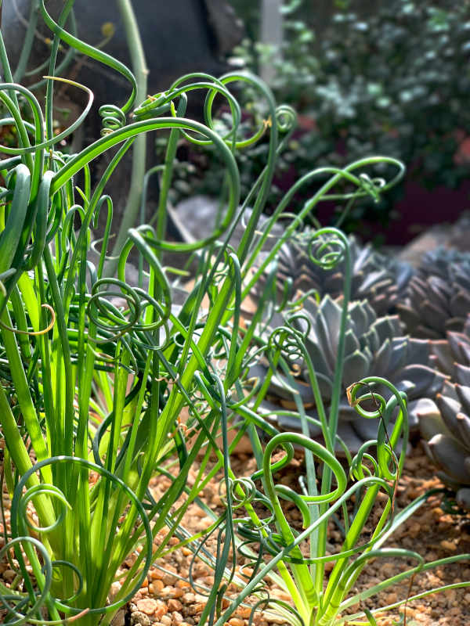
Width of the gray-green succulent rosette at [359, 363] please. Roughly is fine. 19 cm
